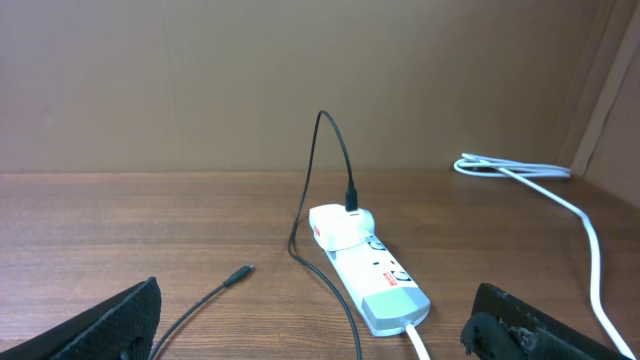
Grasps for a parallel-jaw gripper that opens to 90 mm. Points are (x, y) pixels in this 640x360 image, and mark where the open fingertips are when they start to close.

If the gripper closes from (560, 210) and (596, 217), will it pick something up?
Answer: No

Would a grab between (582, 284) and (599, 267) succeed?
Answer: No

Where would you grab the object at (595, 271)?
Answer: [[575, 250], [604, 258]]

